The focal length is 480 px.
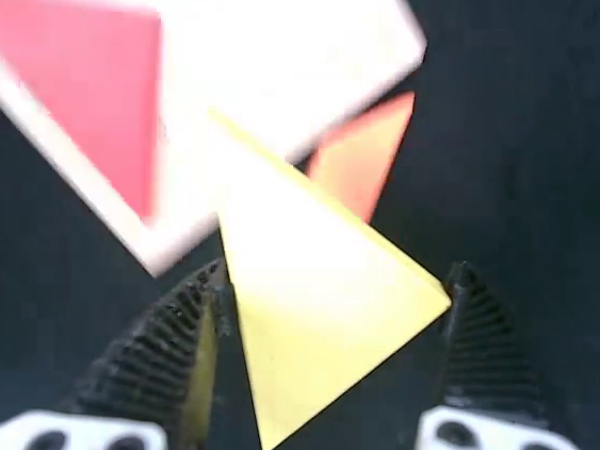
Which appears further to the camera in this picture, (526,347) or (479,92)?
(479,92)

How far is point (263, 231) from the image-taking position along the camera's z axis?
0.382 feet

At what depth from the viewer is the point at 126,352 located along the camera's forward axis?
0.094m

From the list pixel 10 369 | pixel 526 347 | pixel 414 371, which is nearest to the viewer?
pixel 526 347

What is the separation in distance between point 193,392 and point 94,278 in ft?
0.352

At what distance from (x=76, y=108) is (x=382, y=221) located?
117 millimetres

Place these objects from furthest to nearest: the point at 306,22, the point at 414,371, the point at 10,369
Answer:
the point at 414,371 > the point at 10,369 > the point at 306,22

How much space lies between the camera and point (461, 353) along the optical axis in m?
0.095

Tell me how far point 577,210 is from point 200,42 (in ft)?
0.533

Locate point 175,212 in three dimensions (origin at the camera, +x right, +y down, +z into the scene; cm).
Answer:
(-4.5, -0.4, 17.5)

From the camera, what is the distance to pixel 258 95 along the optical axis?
166 millimetres

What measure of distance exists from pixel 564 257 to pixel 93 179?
190mm

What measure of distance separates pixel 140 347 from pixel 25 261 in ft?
0.345

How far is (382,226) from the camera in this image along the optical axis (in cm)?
19.2

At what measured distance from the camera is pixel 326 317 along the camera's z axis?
119mm

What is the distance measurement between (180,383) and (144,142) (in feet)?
0.329

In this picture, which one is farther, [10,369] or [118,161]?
[10,369]

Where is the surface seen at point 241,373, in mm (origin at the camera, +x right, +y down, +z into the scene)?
(-24, 62, 204)

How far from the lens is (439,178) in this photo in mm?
189

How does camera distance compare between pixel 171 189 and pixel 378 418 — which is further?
pixel 378 418

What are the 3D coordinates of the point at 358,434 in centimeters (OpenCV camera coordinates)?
(2.6, 9.3, 22.1)

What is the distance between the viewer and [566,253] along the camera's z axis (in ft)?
0.682

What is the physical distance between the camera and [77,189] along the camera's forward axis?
0.557ft
